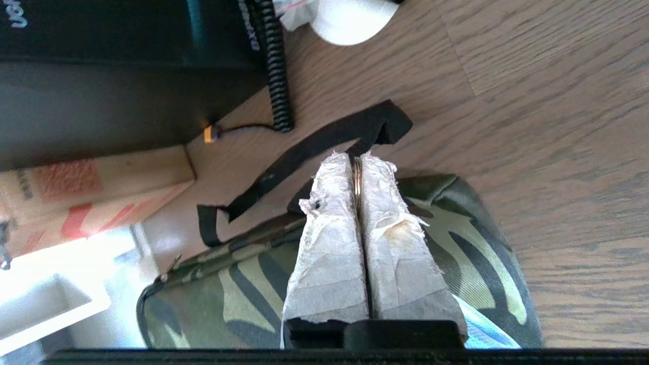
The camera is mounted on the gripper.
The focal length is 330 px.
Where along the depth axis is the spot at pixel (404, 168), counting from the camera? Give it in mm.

Roughly 309 millimetres

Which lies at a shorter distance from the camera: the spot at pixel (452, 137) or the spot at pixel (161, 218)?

The spot at pixel (452, 137)

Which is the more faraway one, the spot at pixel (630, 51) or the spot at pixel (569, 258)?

The spot at pixel (569, 258)

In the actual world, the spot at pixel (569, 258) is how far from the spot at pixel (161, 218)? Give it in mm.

Roughly 660 millimetres

